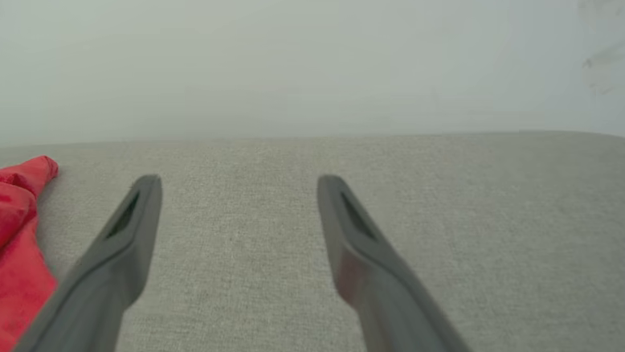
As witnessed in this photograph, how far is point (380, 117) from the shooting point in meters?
0.632

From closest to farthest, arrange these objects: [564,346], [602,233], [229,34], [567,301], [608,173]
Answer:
[564,346] < [567,301] < [602,233] < [608,173] < [229,34]

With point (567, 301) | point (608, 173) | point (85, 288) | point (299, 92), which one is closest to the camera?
point (85, 288)

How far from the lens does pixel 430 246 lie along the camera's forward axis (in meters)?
0.306

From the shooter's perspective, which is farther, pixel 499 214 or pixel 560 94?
pixel 560 94

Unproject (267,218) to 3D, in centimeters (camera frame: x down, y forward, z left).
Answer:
(3.5, 32.6, 3.7)

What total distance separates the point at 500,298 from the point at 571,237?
0.300 ft

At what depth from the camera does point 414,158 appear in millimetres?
410

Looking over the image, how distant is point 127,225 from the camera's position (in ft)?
0.271

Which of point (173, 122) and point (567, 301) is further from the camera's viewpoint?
point (173, 122)

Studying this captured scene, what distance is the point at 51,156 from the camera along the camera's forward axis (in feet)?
1.425

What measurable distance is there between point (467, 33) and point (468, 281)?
1.307ft

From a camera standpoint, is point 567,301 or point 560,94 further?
point 560,94

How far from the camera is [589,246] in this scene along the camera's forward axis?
1.034ft

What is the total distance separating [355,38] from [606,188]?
33.3 cm

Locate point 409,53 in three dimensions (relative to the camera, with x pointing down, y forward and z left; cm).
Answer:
(-17.3, 57.7, -13.3)

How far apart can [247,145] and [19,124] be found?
0.502 m

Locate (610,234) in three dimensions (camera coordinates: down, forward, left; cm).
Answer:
(4.3, 32.6, -21.7)

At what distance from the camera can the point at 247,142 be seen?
0.453 meters

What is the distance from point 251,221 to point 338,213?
0.783ft

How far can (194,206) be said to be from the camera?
0.340 meters

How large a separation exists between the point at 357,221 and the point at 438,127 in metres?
0.581

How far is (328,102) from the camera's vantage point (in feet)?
2.020
